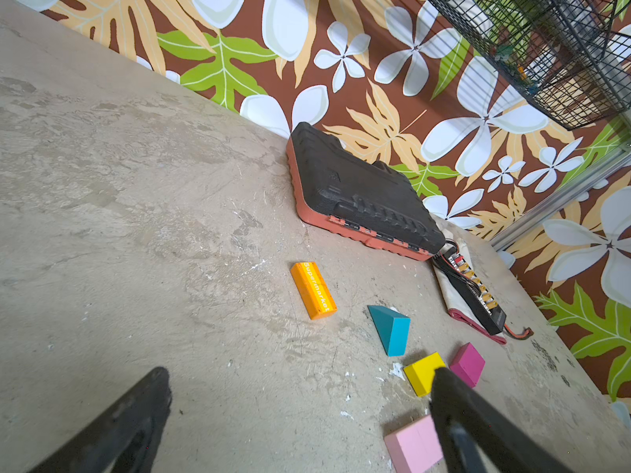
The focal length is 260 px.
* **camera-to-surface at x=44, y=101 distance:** 25.2 cm
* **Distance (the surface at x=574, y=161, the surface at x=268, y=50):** 78.8 cm
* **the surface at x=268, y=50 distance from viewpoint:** 44.2 cm
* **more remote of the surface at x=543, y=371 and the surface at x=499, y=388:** the surface at x=543, y=371
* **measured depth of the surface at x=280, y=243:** 31.6 cm
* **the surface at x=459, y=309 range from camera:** 43.2 cm
